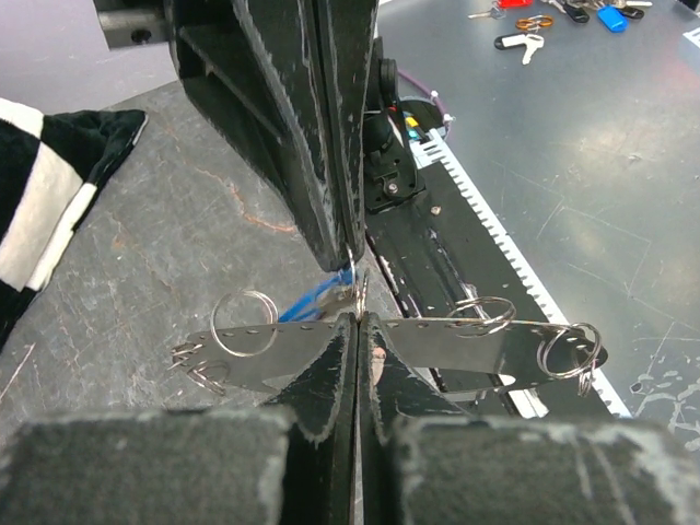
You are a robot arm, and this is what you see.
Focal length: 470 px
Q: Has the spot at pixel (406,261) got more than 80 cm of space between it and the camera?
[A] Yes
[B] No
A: B
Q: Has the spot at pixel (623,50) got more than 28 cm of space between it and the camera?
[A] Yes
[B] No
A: A
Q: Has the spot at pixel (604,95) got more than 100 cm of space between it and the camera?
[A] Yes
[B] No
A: B
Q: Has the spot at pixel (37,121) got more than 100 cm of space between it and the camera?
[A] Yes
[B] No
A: B
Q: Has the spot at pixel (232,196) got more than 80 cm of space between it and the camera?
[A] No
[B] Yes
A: A
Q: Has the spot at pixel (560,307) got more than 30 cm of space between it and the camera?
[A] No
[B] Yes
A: B
